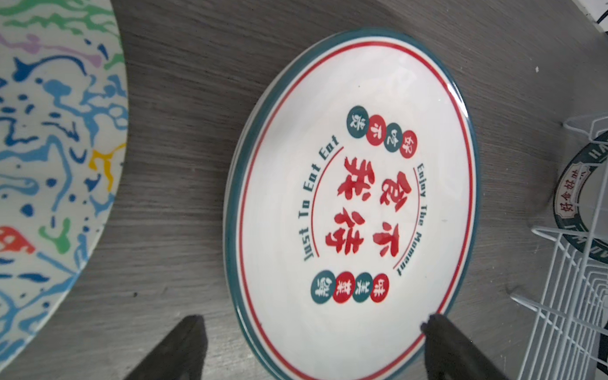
The estimated depth of the point at (600, 259) from the camera is 30.7 centimetres.
In the real scene, the point at (372, 340) and the red-character plate at (350, 206) are separated by 8.4 centimetres, point to point.
The direct distance between the point at (600, 259) and the point at (170, 207) works out to 41.5 centimetres.
The point at (392, 195) and the point at (225, 238) sit about 12.3 centimetres from each other.
The depth of the red-character plate at (350, 206) is 18.4 centimetres.
The distance from the point at (43, 237) to the point at (33, 325) is 3.0 centimetres.
